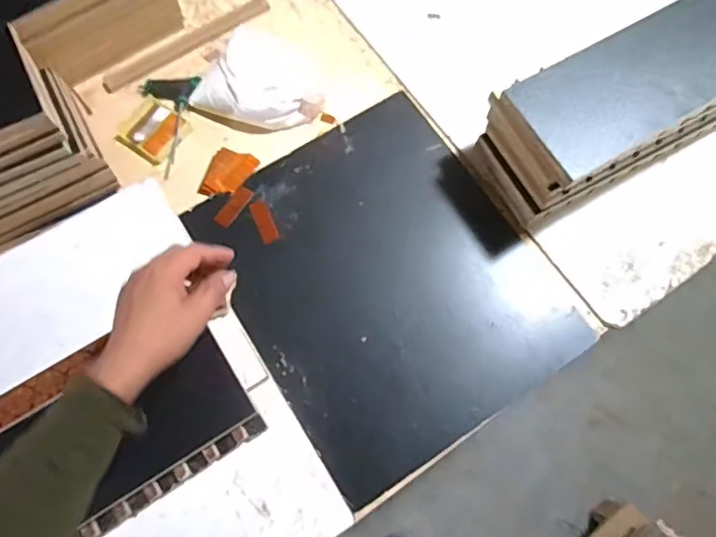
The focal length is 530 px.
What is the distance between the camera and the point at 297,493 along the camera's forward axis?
0.51 m

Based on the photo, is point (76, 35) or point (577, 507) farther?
point (577, 507)

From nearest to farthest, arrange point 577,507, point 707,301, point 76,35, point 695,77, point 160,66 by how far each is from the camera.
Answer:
point 695,77 < point 76,35 < point 160,66 < point 577,507 < point 707,301

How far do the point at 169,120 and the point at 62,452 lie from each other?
16.32 inches

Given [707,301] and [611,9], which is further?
[707,301]

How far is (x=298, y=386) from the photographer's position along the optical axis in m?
0.56

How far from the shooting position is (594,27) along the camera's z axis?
64.1 centimetres

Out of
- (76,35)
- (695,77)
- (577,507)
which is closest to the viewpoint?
(695,77)

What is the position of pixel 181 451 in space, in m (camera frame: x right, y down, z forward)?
(-0.164, 0.171, 0.495)

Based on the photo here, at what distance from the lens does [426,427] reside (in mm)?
549

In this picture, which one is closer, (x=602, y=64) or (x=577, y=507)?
(x=602, y=64)

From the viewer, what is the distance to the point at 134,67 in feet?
2.18

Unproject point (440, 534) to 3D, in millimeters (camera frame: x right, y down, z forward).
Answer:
(198, 642, 1282)

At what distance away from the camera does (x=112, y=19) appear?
0.61 m

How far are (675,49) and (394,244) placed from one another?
13.78 inches

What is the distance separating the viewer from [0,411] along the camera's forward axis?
502 mm

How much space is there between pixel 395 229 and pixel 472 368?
176 mm

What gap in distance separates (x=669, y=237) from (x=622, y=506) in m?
0.83

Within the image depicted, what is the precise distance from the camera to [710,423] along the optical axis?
4.388ft

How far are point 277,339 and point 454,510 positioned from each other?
944mm

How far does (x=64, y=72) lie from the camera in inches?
24.09

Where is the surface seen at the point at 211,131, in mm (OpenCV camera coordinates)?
(-178, -167, 648)

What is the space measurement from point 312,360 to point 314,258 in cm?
11.4
